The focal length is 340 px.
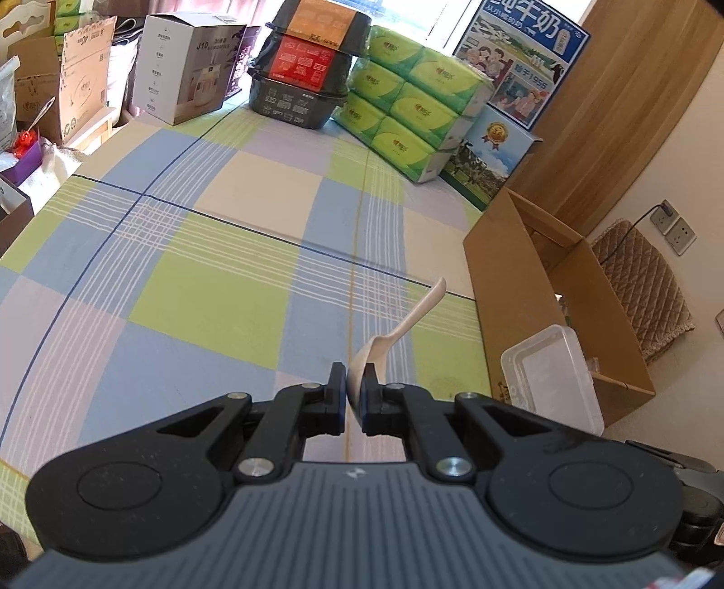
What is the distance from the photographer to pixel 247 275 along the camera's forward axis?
348mm

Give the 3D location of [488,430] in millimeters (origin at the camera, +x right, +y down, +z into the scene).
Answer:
(32, 34, 72)

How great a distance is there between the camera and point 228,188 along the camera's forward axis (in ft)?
1.384

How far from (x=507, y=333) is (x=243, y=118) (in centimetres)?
57.7

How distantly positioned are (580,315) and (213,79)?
0.757 m

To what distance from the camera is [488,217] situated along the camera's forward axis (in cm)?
50.3

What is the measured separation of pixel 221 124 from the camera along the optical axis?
1.692 ft

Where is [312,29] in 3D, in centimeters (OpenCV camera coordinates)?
(-7.5, -45.4, 46.2)

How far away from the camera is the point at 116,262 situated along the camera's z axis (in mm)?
283

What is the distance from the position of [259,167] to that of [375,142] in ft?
0.913

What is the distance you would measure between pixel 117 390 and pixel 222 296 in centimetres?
14.1

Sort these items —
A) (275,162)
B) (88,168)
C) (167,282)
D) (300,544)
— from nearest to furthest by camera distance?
(300,544) < (167,282) < (88,168) < (275,162)

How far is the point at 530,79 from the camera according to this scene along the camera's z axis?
52.2 cm

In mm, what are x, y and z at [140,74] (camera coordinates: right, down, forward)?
(-375, -372, 410)

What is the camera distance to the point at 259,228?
39.7 centimetres

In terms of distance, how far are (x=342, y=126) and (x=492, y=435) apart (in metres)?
0.730

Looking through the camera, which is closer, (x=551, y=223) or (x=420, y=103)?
(x=551, y=223)

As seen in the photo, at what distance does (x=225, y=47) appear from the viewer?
1.414ft

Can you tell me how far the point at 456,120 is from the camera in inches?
21.07

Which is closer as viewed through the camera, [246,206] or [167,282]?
[167,282]

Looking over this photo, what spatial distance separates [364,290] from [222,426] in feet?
1.101

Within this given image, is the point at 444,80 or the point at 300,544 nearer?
the point at 300,544

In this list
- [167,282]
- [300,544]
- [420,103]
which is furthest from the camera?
[420,103]
